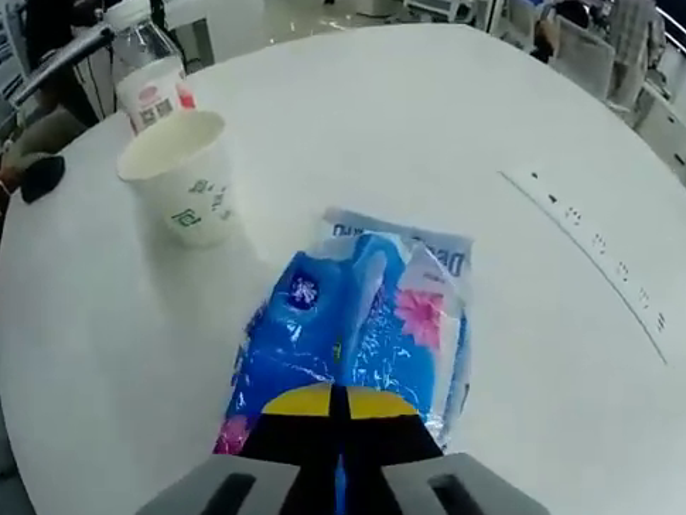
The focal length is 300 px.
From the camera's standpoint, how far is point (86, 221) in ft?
0.73

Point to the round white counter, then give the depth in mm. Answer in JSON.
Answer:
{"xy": [560, 347], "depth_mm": 174}

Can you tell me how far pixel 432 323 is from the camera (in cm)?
12.7

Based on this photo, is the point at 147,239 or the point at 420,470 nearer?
the point at 420,470

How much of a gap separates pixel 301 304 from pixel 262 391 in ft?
0.16

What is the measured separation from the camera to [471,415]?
0.15 m

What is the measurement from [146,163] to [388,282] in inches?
6.31

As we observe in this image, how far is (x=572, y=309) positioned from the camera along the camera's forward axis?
0.19 meters

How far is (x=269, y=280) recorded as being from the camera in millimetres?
198

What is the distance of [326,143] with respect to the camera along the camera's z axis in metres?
0.28

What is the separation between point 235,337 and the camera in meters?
0.18

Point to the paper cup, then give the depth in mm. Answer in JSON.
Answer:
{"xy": [185, 177], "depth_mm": 153}

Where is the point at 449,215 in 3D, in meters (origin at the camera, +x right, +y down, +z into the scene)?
(0.087, -0.034, 0.233)

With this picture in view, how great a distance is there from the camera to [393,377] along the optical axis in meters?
0.11

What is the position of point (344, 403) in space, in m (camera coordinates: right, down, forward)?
(0.001, 0.049, 0.091)

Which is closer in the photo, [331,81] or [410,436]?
[410,436]

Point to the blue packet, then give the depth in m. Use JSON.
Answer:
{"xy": [355, 340], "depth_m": 0.114}

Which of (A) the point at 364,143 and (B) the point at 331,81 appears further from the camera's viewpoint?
(B) the point at 331,81

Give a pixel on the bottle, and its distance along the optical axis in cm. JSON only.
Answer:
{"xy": [150, 71], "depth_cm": 14.6}

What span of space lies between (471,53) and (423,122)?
0.36 meters

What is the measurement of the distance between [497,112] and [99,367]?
512mm
